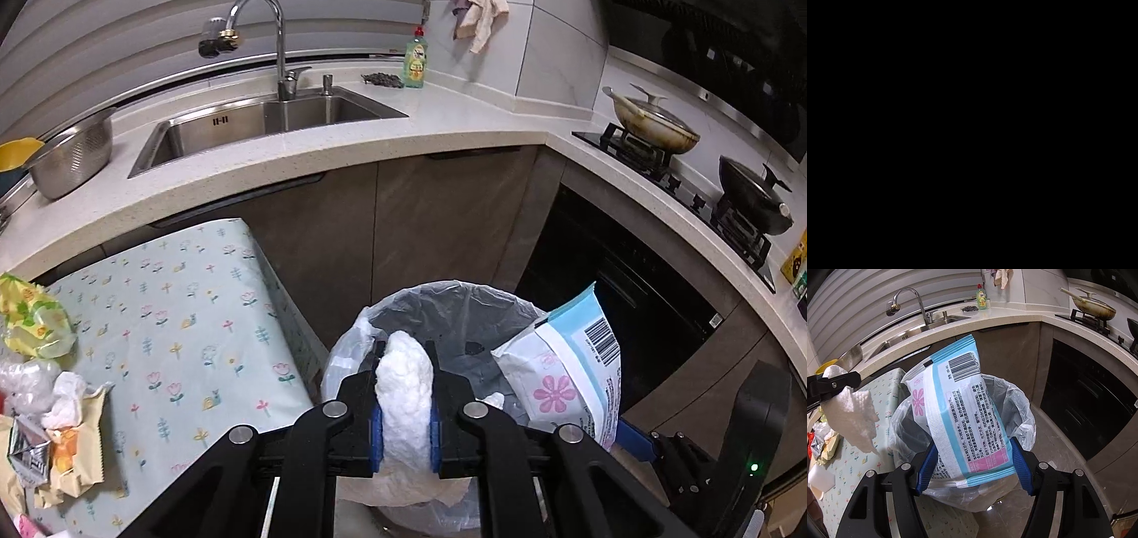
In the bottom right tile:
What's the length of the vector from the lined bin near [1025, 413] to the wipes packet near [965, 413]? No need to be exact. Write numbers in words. one hundred forty-four millimetres
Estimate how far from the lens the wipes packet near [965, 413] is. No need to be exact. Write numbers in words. eighty-eight millimetres
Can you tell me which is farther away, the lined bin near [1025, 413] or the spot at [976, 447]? the lined bin near [1025, 413]
